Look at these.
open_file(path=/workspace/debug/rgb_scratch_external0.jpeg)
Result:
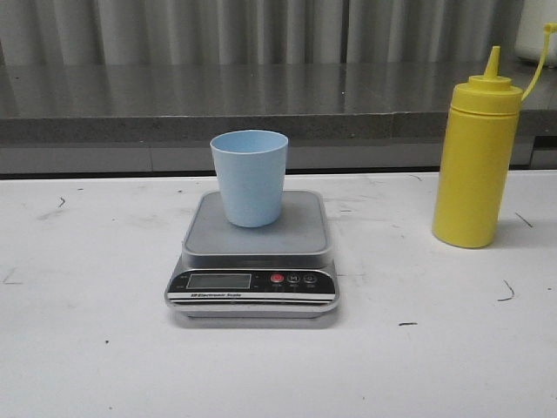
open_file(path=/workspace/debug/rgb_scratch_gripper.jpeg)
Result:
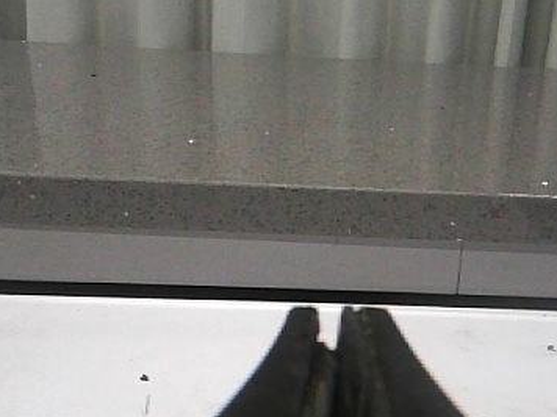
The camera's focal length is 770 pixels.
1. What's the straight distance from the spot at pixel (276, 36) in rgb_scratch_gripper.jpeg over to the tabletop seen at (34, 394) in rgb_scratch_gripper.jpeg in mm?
Approximately 666 mm.
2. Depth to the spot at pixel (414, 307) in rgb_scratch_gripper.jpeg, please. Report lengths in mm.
Its depth is about 600 mm.
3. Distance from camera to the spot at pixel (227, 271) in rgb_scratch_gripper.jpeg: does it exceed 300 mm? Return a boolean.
true
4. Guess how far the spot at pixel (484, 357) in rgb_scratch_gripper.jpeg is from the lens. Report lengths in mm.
Depth: 529 mm.
